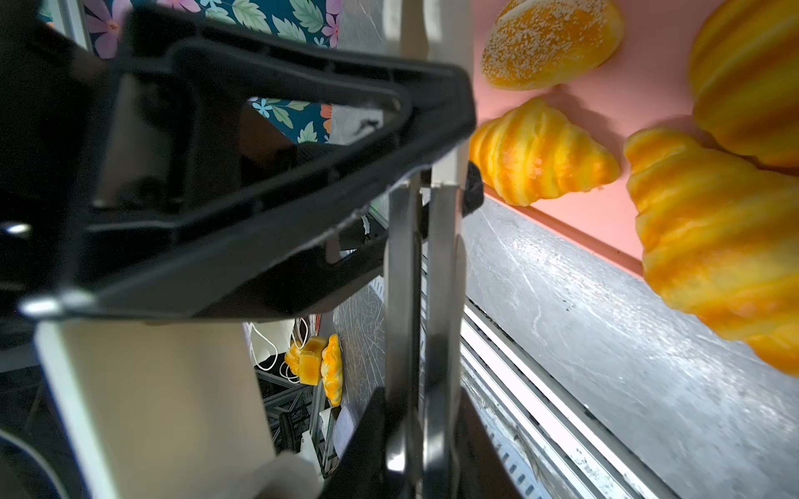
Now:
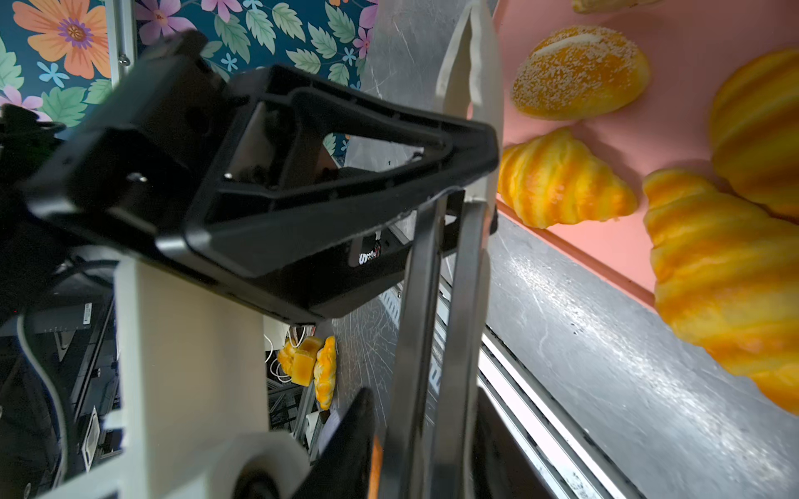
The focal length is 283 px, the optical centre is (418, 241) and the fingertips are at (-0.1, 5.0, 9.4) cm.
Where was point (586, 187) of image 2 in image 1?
[564, 158]
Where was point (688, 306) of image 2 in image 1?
[676, 274]
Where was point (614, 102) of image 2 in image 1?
[587, 63]
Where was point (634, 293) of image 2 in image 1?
[623, 264]
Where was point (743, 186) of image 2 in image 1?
[728, 139]
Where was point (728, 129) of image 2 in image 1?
[706, 79]
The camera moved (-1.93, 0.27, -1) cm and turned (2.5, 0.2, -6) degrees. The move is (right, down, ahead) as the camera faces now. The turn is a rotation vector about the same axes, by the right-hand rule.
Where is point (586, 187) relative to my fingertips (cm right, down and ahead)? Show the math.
In image 1: (564, 158)
Lens distortion: small
Without the rotation = (564, 158) rotated by (-2.5, -0.2, 6) degrees = (568, 187)
Parallax in x = 568 - 586 = -18 px
Pixels from centre = 568 - 418 = 150 px
Depth = (focal length × move right - pixels from centre × move ahead) / parallax = (283 × (-1.93) - 150 × (-1)) / (-18) = (-546.19 - (-150)) / (-18) = -396.19 / (-18) = 22.0 cm
Right of the camera ≈ 13.0 cm
Down from the camera ≈ -3.9 cm
From the fingertips = (right, down, depth) - fingertips = (13.0, -3.9, 22.0) - (-0.1, 5.0, 9.4) = (13.1, -8.9, 12.6) cm
Is that point where the fingertips would close? no
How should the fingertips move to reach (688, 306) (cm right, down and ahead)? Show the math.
In image 1: (676, 274)
Lens distortion: small
Without the rotation = (676, 274) rotated by (-2.5, -0.2, 6) degrees = (671, 313)
Parallax in x = 671 - 688 = -17 px
Pixels from centre = 671 - 418 = 253 px
Depth = (focal length × move right - pixels from centre × move ahead) / parallax = (283 × (-1.93) - 253 × (-1)) / (-17) = (-546.19 - (-253)) / (-17) = -293.19 / (-17) = 17.2 cm
Right of the camera ≈ 16.5 cm
Down from the camera ≈ 3.8 cm
From the fingertips = (right, down, depth) - fingertips = (16.5, 3.8, 17.2) - (-0.1, 5.0, 9.4) = (16.6, -1.2, 7.8) cm
Is that point where the fingertips would close? no
